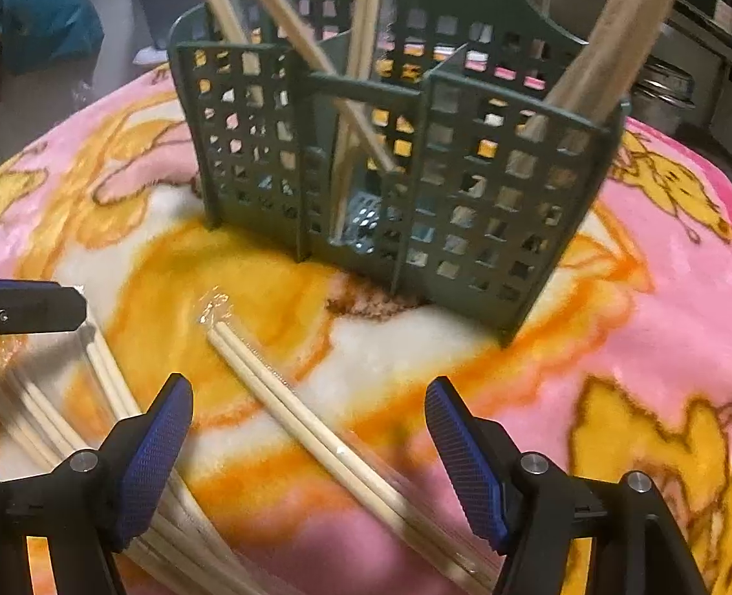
Does the spot at 617,323 or the spot at 138,517 sit farther from the camera?
Answer: The spot at 617,323
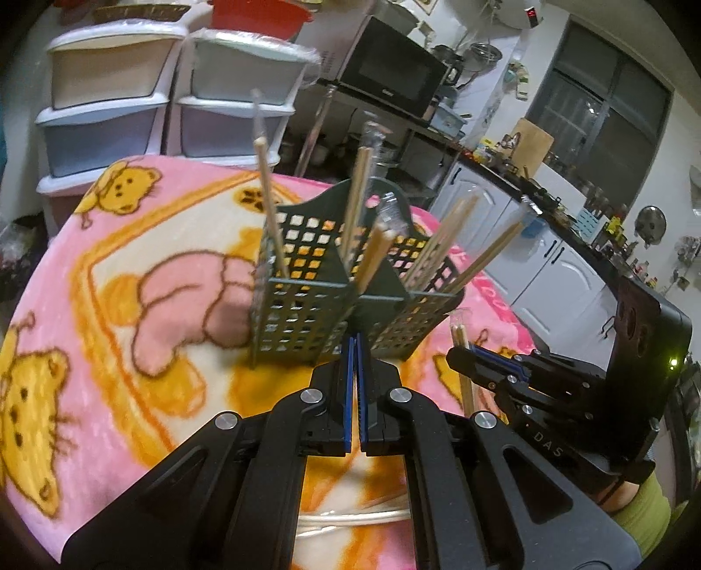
Does the spot at 154,189 or the spot at 400,291 sit farther from the camera?
Answer: The spot at 154,189
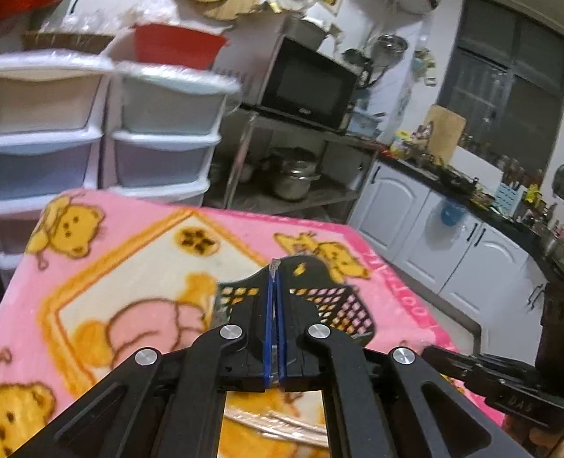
Does the spot at 326,278 or the spot at 391,8 sit farther from the camera?
Answer: The spot at 391,8
